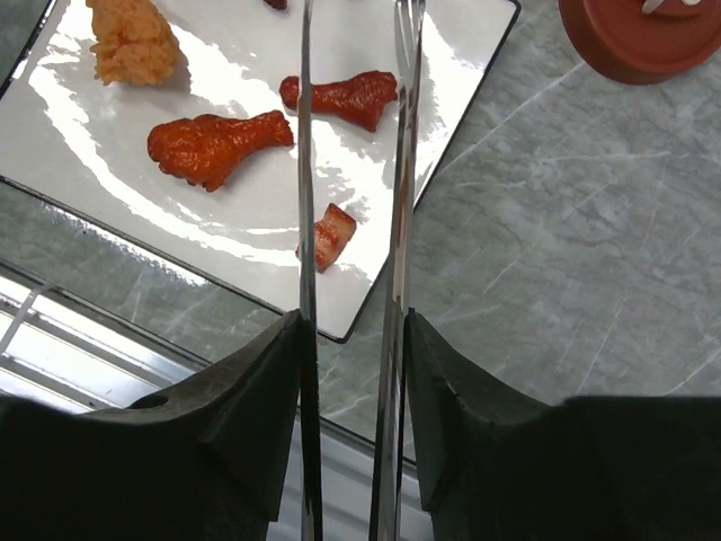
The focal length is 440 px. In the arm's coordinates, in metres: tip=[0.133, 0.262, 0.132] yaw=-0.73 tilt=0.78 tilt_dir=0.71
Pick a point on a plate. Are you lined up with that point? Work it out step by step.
Plate: pixel (76, 154)
Where the gripper would land if lowered straight down: (339, 281)
Offset right in the picture ≈ -0.137 m
Offset up in the picture ≈ 0.069 m
Picture right, in the arm's axes = (cos(yaw), sin(yaw)) = (cos(-0.73), sin(-0.73)) = (0.745, -0.667)
Picture up, in the arm's axes = (-sin(yaw), cos(yaw)) = (0.667, 0.745)
Move = offset right · picture right + offset up · picture up = -0.137 · (0.745, -0.667) + 0.069 · (0.667, 0.745) = (-0.056, 0.143) m
Target = tip + move = (0.133, 0.262) + (-0.056, 0.143) = (0.077, 0.405) m
Length of the move = √((-0.056)² + 0.143²) = 0.154 m
Lined up (within 0.02 m)? 0.154 ≥ 0.02, so no
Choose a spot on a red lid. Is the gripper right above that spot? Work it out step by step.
Red lid: pixel (632, 45)
Where the gripper would land if lowered straight down: (339, 281)
Offset right in the picture ≈ 0.180 m
Offset up in the picture ≈ 0.141 m
Picture right, in the arm's axes = (cos(yaw), sin(yaw)) = (cos(-0.73), sin(-0.73)) = (0.745, -0.667)
Picture up, in the arm's axes = (-sin(yaw), cos(yaw)) = (0.667, 0.745)
Move = offset right · picture right + offset up · picture up = 0.180 · (0.745, -0.667) + 0.141 · (0.667, 0.745) = (0.228, -0.015) m
Target = tip + move = (0.133, 0.262) + (0.228, -0.015) = (0.361, 0.247) m
Length of the move = √(0.228² + (-0.015)²) = 0.228 m
Lined up (within 0.02 m)? 0.228 ≥ 0.02, so no
